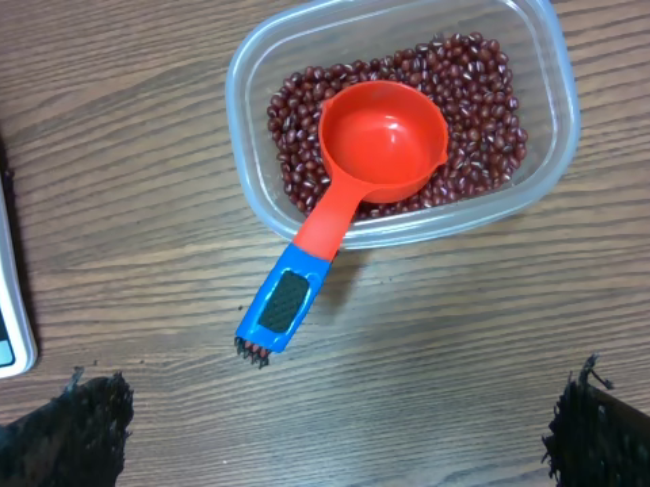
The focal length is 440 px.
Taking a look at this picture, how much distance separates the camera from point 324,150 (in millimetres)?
213

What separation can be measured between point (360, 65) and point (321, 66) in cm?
2.2

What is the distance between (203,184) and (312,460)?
0.624 feet

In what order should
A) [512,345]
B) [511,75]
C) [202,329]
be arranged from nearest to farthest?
[511,75], [512,345], [202,329]

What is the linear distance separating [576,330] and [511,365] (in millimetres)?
44

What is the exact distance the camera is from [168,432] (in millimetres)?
292

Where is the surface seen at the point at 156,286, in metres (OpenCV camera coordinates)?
(-0.111, 0.028, 0.295)

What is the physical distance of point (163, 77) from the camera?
0.298 m

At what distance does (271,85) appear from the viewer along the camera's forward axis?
237mm

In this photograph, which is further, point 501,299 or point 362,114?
point 501,299

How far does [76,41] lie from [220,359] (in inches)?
9.38

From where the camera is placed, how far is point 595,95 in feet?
0.840

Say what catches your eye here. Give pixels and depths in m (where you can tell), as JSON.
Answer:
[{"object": "orange scoop", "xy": [381, 140], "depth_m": 0.239}, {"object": "clear container", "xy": [239, 95]}]

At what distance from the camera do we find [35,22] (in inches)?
12.29

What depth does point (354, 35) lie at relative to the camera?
0.225 m

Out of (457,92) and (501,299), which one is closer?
(457,92)

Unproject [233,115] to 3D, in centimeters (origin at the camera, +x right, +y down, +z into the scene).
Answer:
(-4.3, -6.1, 21.1)

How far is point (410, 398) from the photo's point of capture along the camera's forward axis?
0.270 m
